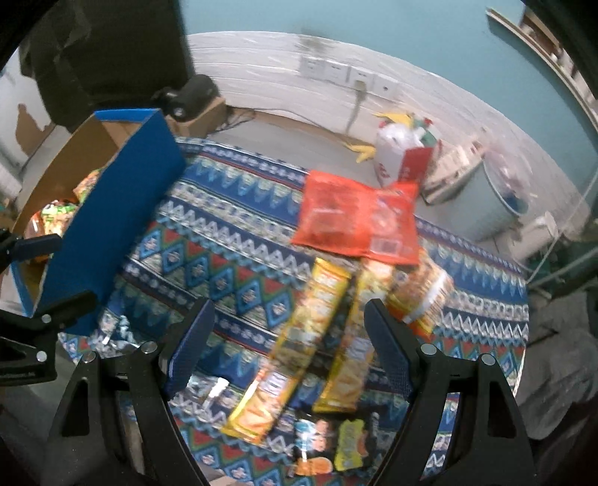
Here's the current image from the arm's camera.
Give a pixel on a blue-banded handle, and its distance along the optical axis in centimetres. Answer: blue-banded handle not found
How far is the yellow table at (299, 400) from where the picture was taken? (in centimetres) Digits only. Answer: not in frame
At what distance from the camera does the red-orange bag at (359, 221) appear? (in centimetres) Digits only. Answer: 23.8
